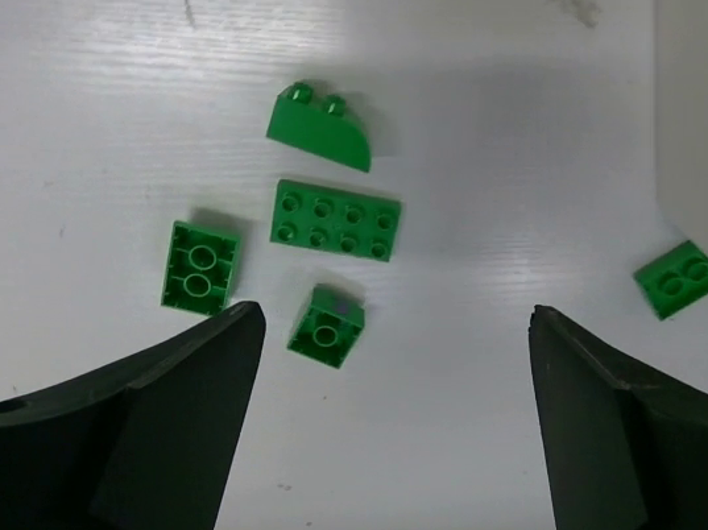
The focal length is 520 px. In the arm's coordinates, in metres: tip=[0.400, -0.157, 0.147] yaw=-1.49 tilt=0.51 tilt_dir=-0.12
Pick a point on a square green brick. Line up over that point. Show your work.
Square green brick: pixel (331, 326)
Going straight down, the gripper lands at: (372, 200)
Gap right in the picture ≈ -0.023 m
Gap up in the picture ≈ -0.066 m
Picture right, in the arm's axes = (cos(yaw), sin(yaw)) = (cos(-1.49), sin(-1.49)) = (0.081, -0.997)
Picture up, in the arm's axes = (-sin(yaw), cos(yaw)) = (0.997, 0.081)
Move = gap right × picture right + gap up × picture up = -0.023 × (0.081, -0.997) + (-0.066) × (0.997, 0.081) = (-0.068, 0.018) m
Target = tip + move = (0.400, -0.157) + (-0.068, 0.018) = (0.332, -0.139) m
Length of the move = √((-0.068)² + 0.018²) = 0.070 m
Lined up before the move (within 0.02 m)? 0.070 ≥ 0.02, so no
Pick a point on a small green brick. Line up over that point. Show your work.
Small green brick: pixel (202, 265)
Going straight down, the gripper lands at: (372, 200)
Gap right in the picture ≈ -0.086 m
Gap up in the picture ≈ -0.028 m
Picture right, in the arm's axes = (cos(yaw), sin(yaw)) = (cos(-1.49), sin(-1.49)) = (0.081, -0.997)
Picture up, in the arm's axes = (-sin(yaw), cos(yaw)) = (0.997, 0.081)
Move = gap right × picture right + gap up × picture up = -0.086 × (0.081, -0.997) + (-0.028) × (0.997, 0.081) = (-0.035, 0.083) m
Target = tip + move = (0.400, -0.157) + (-0.035, 0.083) = (0.365, -0.074) m
Length of the move = √((-0.035)² + 0.083²) = 0.090 m
Lined up before the move (within 0.02 m)? 0.090 ≥ 0.02, so no
